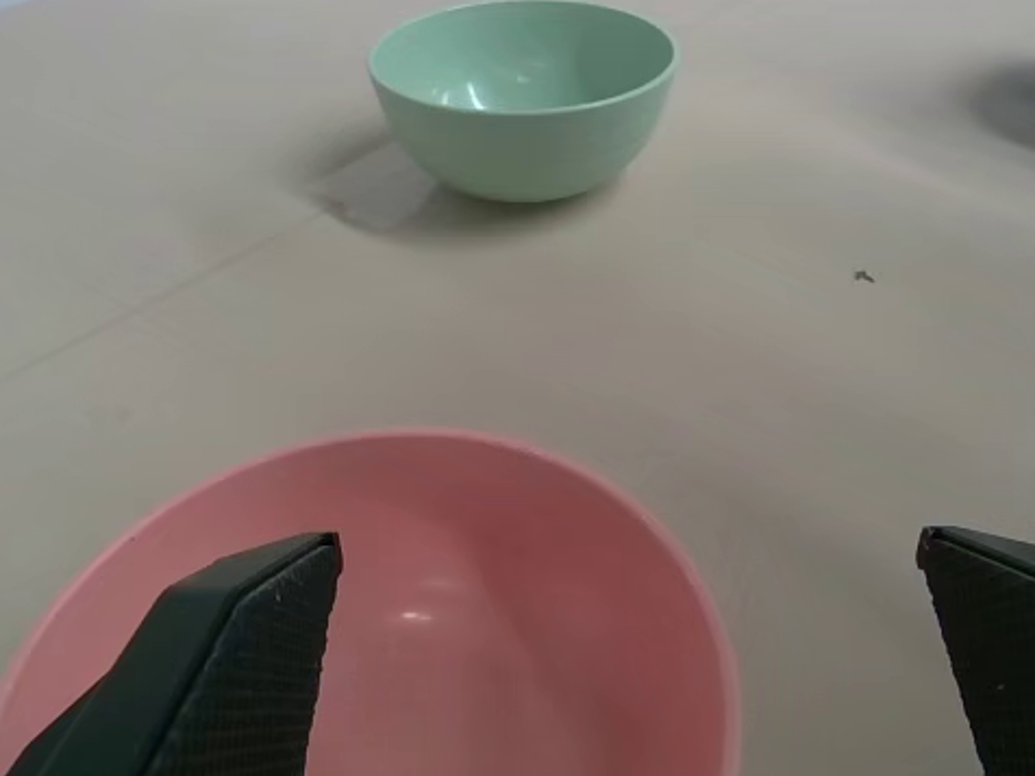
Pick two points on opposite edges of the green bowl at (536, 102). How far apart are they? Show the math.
Actual span ≈ 11.1 cm
Endpoints: (379, 102), (664, 102)
Span in the image = 664 − 379 = 285 px
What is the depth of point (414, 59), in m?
0.374
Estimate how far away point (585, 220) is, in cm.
35.2
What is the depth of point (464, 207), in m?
0.364
